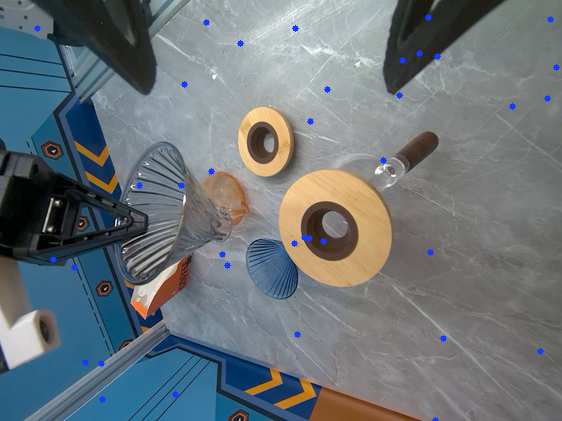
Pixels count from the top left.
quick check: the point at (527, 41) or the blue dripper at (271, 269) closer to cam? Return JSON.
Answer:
{"value": "point at (527, 41)"}
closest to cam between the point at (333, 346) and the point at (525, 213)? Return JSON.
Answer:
{"value": "point at (525, 213)"}
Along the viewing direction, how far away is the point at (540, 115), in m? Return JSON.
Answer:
{"value_m": 0.246}
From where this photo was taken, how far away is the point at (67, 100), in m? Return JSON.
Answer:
{"value_m": 0.656}
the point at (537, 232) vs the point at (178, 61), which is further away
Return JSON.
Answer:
{"value": "point at (178, 61)"}
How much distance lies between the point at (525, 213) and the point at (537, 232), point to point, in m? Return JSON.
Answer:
{"value_m": 0.022}
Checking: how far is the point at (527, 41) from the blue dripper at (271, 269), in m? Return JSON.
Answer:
{"value_m": 0.387}
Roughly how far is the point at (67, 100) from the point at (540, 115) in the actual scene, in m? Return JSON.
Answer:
{"value_m": 0.986}
